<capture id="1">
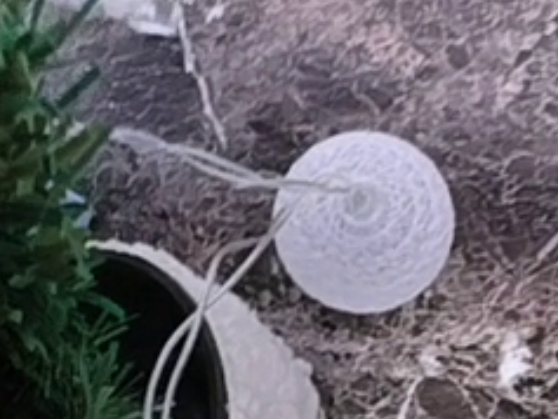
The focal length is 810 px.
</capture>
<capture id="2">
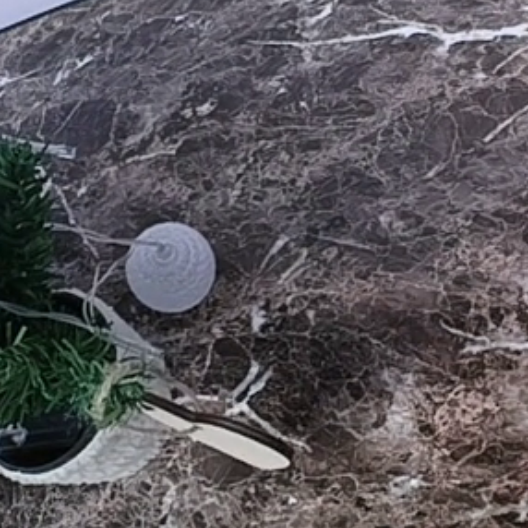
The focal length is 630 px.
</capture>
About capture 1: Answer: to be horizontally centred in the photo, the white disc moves left.
